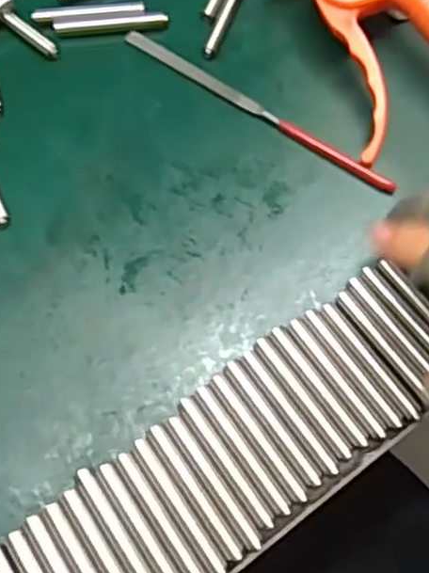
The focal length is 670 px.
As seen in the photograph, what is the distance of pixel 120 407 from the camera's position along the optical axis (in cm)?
28.8

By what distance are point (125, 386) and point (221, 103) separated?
142mm

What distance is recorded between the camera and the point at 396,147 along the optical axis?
1.107 ft

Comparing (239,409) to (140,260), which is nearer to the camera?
(239,409)

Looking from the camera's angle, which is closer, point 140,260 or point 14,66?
point 140,260

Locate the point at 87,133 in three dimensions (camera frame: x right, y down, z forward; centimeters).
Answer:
(-6.3, -7.6, 32.7)

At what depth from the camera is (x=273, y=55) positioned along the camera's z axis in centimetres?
34.2

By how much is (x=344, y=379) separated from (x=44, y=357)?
0.419ft

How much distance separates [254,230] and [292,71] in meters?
0.094

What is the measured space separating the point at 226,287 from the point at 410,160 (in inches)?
4.70

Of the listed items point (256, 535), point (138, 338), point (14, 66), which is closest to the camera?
point (256, 535)

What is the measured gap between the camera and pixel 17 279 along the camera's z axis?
308mm

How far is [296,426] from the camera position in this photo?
0.275 m

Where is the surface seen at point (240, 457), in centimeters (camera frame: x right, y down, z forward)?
(1.1, 6.6, 27.3)

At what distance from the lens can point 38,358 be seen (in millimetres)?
297

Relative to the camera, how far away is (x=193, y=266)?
30.4 centimetres

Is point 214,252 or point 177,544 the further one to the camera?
point 214,252

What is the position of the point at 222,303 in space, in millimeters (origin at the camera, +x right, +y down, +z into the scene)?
(4, 7, 298)

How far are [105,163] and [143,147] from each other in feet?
0.064

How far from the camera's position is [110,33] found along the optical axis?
34.4 centimetres

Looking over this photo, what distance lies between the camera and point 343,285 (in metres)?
0.292

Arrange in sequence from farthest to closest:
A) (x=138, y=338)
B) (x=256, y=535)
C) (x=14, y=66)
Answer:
(x=14, y=66) → (x=138, y=338) → (x=256, y=535)

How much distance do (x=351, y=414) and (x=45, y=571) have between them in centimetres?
12.9
